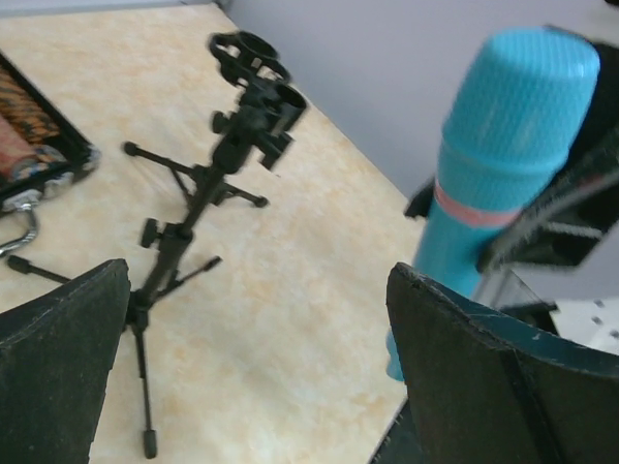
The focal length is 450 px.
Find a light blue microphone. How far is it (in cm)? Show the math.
Pixel: (512, 125)
Edges: (442, 132), (549, 179)
Apparent size = sqrt((549 - 442)**2 + (179 - 132)**2) = 117 px
Physical size ~ 4.2 cm
Depth = focal length * physical size / apparent size = 450 * 4.2 / 117 = 16.2 cm
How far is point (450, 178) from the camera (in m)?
0.18
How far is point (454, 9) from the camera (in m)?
0.69
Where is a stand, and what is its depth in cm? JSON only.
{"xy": [256, 127], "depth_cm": 24.0}
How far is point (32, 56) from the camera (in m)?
0.58
